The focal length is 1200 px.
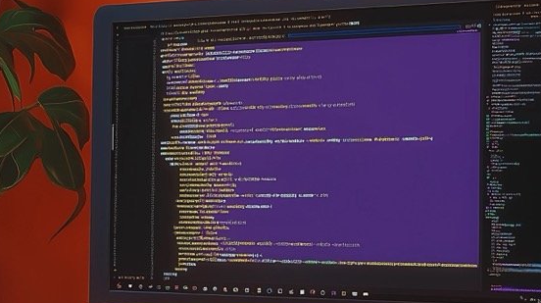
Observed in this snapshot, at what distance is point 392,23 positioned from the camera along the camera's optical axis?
4.82ft

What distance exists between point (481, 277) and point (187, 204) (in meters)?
0.41

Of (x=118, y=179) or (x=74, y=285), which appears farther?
(x=74, y=285)

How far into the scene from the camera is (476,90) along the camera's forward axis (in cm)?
141

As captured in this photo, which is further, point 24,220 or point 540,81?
point 24,220

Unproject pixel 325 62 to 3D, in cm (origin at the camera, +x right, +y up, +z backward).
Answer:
(7, 11, -151)

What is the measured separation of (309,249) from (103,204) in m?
0.30

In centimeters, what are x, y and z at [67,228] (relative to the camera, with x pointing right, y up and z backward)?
(-34, -13, -199)

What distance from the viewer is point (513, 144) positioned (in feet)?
4.55

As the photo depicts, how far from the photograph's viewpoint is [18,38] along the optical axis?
71.1 inches

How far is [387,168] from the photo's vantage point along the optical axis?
1457 mm

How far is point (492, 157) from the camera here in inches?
54.9

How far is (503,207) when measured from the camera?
4.55ft

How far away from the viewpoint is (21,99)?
6.16ft

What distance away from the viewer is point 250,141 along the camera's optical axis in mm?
1539

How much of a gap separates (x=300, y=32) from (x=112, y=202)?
346mm

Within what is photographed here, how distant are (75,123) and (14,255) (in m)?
0.35

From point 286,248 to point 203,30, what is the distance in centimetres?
31

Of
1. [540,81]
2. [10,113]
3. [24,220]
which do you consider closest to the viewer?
[540,81]

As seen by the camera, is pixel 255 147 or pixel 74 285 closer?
pixel 255 147

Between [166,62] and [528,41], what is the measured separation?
0.49m

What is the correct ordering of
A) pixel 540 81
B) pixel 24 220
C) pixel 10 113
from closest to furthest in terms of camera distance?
pixel 540 81
pixel 10 113
pixel 24 220

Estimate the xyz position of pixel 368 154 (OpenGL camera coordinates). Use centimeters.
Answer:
(12, 0, -147)
